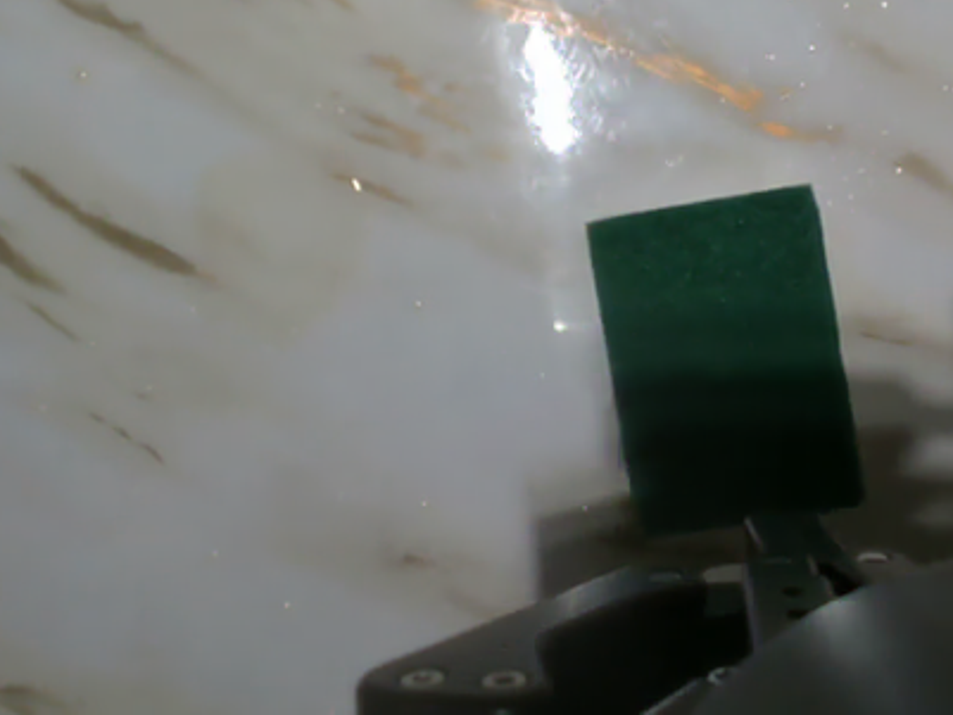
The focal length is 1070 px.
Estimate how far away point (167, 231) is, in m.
0.35
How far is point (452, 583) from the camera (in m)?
0.36
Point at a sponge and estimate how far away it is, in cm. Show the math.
Position in the image: (711, 271)
Edges: (613, 381), (836, 344)
Span in pixels = sqrt((836 - 613)**2 + (381 - 344)**2) = 226 px
Real span ~ 6.8 cm
Depth = focal length * real span / span in pixels = 1070 * 6.8 / 226 = 32.2 cm
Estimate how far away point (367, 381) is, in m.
0.36
